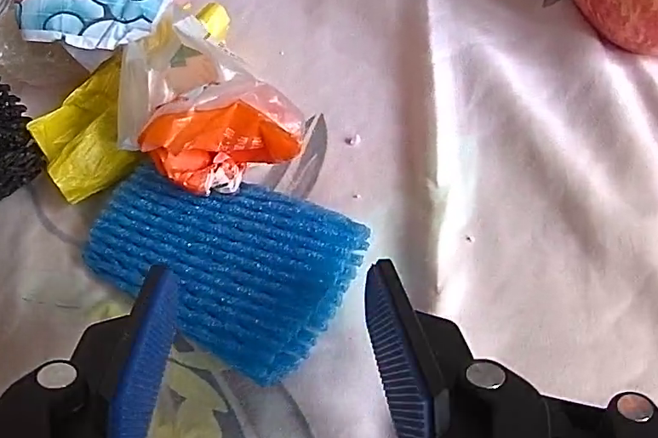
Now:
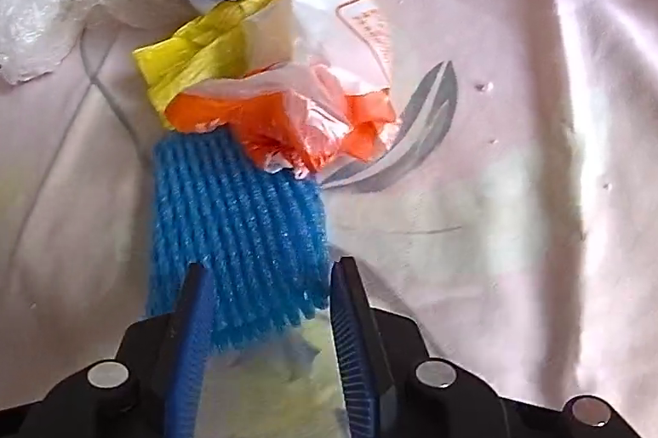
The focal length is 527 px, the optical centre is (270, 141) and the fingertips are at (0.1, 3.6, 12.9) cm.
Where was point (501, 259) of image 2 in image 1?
[355, 314]
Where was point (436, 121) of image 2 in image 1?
[303, 176]
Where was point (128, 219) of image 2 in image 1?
[25, 272]
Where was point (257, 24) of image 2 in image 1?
[129, 73]
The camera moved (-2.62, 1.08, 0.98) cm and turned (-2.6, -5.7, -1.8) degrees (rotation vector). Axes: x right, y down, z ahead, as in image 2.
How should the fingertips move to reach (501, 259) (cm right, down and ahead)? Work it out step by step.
In image 1: (355, 314)
Lens distortion: too large to triangulate
Depth ≈ 13.2 cm
Right of the camera ≈ 6.4 cm
Down from the camera ≈ 3.2 cm
From the fingertips = (right, down, depth) - fingertips = (6.4, 3.2, 13.2) - (0.1, 3.6, 12.9) = (6.3, -0.4, 0.3) cm
Is that point where the fingertips would close? no
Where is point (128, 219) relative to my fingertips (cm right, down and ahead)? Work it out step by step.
In image 1: (25, 272)
Lens distortion: too large to triangulate
Depth ≈ 18.5 cm
Right of the camera ≈ -5.2 cm
Down from the camera ≈ 2.8 cm
From the fingertips = (right, down, depth) - fingertips = (-5.2, 2.8, 18.5) - (0.1, 3.6, 12.9) = (-5.3, -0.8, 5.6) cm
Is that point where the fingertips would close? no
